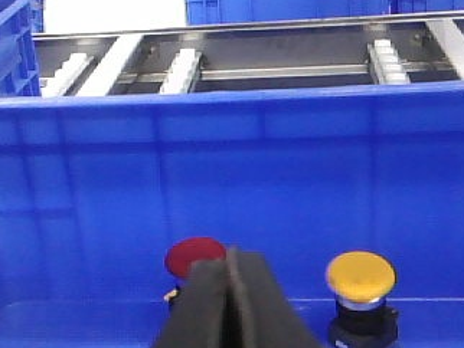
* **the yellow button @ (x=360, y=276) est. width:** 38 mm
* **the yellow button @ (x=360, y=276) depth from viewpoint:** 404 mm
